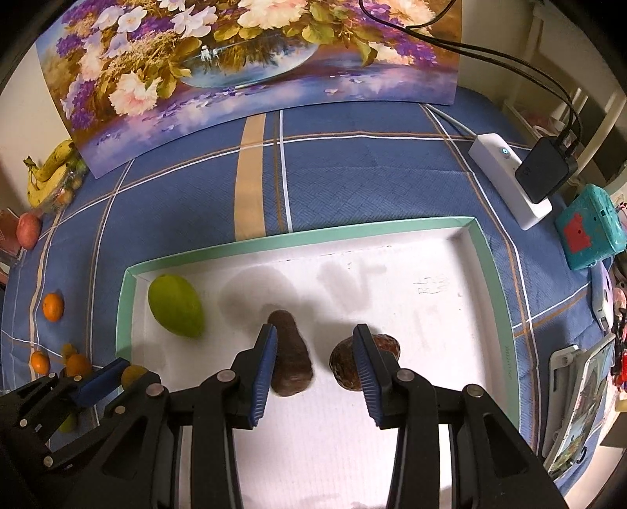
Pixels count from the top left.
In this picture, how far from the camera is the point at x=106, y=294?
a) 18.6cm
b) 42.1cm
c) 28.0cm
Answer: a) 18.6cm
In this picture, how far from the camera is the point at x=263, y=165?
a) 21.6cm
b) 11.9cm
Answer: a) 21.6cm
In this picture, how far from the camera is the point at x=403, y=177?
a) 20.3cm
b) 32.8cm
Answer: a) 20.3cm
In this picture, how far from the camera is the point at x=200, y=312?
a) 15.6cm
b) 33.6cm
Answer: a) 15.6cm
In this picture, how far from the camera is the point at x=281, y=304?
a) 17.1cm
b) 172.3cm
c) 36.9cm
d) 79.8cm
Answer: a) 17.1cm
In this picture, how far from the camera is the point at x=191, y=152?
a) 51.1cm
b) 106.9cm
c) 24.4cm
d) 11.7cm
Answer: c) 24.4cm
